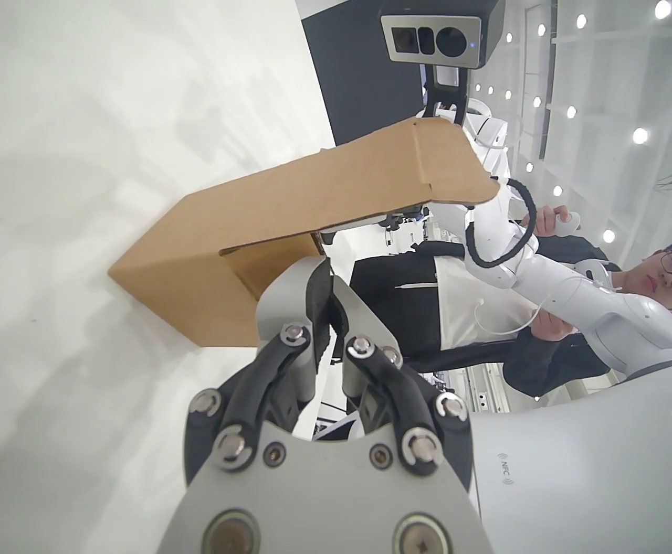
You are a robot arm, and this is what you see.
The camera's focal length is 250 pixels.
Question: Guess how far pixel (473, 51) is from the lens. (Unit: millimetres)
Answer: Approximately 131 millimetres.

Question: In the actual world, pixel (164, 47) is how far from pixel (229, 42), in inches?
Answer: Approximately 3.9 inches.

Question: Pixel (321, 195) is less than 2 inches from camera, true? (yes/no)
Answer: No.

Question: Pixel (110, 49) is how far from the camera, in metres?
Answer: Approximately 0.134 metres.

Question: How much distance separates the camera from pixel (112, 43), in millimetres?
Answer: Approximately 134 millimetres.

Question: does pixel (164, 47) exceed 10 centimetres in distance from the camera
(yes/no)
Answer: Yes.

